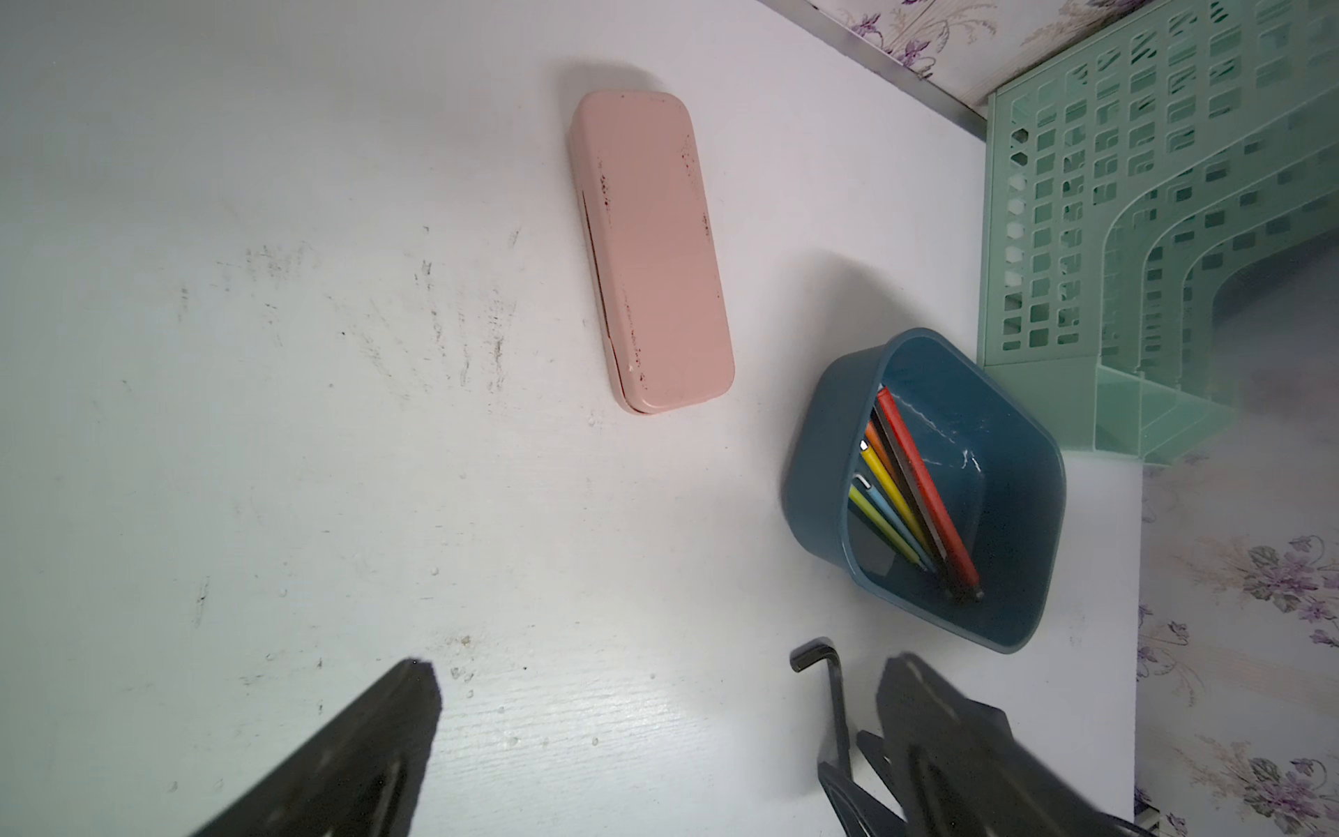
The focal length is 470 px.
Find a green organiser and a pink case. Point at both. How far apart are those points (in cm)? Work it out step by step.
Green organiser: pixel (1164, 141), depth ≈ 34.5 cm
Pink case: pixel (634, 149), depth ≈ 25.3 cm
Gap in the image plane ≈ 38.9 cm
Depth gap = 34.5 − 25.3 = 9.2 cm
Total distance = √(gap in the image plane² + depth gap²) = √(38.9² + 9.2²) = 40.0 cm
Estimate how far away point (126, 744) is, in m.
0.18
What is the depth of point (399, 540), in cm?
22.8
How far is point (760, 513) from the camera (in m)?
0.33
